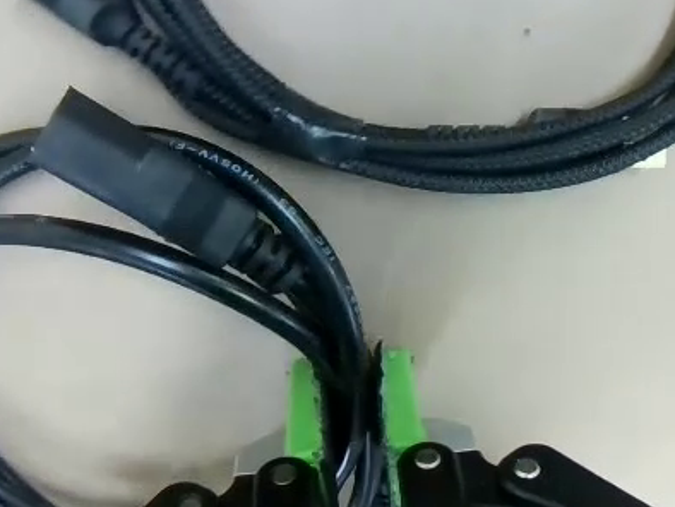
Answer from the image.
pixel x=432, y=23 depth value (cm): 13
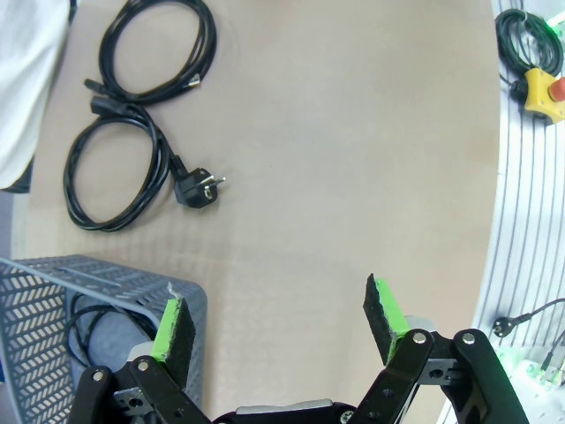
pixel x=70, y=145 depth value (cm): 35
